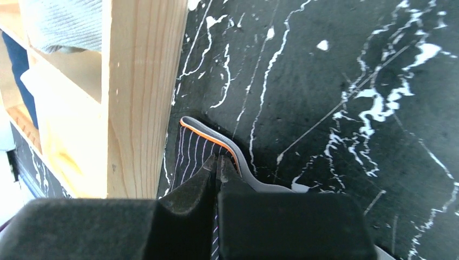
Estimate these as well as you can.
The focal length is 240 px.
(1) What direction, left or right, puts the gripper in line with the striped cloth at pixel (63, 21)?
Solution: left
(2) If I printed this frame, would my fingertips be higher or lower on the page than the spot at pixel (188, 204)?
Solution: higher
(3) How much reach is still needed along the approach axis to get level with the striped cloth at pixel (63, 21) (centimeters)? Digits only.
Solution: 4.6
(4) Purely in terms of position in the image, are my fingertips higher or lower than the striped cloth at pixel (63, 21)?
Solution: lower
